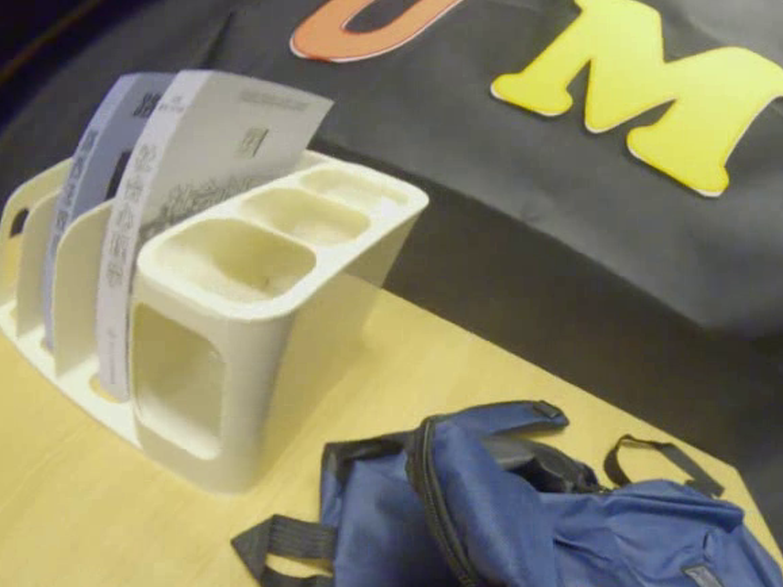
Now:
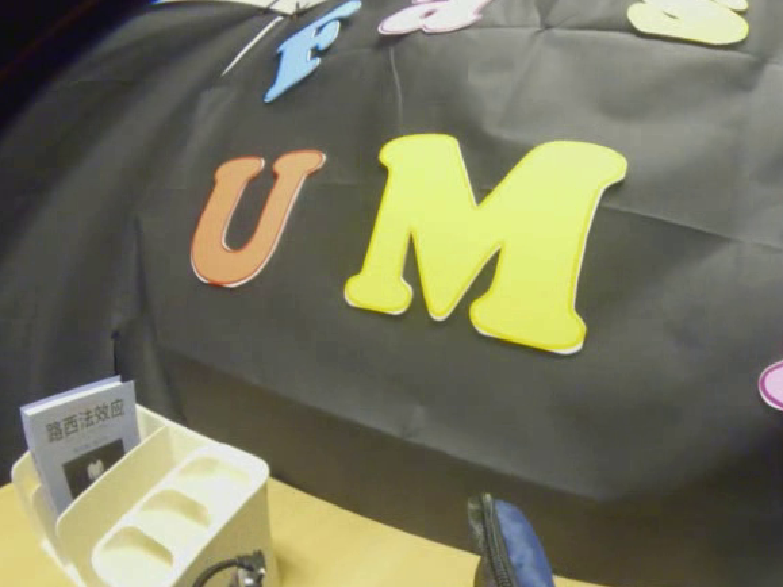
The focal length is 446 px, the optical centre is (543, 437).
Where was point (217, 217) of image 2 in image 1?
[341, 8]
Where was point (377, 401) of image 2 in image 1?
[498, 186]
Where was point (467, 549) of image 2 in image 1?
[532, 362]
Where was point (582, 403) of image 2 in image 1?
[707, 237]
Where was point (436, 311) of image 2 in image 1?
[593, 124]
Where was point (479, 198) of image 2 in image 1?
[667, 59]
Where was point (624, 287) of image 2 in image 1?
[766, 166]
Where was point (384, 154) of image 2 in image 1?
out of view
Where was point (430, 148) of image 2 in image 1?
[630, 9]
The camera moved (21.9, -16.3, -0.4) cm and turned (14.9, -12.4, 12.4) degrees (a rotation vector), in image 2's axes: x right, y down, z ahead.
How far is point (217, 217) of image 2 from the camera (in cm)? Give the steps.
Same point in image 1: (341, 8)
Lens distortion: too large to triangulate
Depth by eye ≈ 58.3 cm
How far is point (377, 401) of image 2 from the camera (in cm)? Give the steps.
Same point in image 1: (498, 186)
Lens distortion: too large to triangulate
Depth by eye ≈ 57.4 cm
